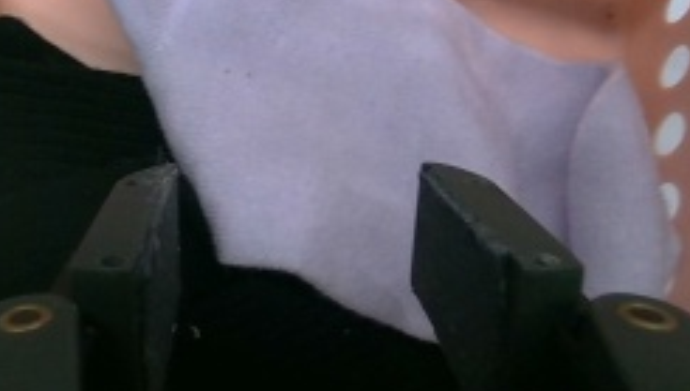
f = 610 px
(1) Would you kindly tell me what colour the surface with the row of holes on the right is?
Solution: It is a peachy, salmon-pink colour.
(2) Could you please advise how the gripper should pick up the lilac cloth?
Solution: Pinch a loose fold or edge of the cloth gently and lift it slowly, so that it doesn't drag the dark fabric along with it.
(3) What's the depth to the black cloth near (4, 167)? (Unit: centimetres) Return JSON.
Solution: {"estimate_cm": 11.2}
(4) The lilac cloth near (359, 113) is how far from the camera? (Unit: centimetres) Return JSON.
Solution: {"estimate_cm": 12.9}
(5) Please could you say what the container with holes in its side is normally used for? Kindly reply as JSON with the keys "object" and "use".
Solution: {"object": "container with holes in its side", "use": "holding and carrying items such as laundry"}
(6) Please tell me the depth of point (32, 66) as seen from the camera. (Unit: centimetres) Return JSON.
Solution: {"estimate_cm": 11.8}
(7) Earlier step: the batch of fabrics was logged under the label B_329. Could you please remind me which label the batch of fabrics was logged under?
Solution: The batch of fabrics was logged under the label B_329.
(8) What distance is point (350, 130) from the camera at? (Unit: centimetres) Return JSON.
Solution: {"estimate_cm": 12.8}
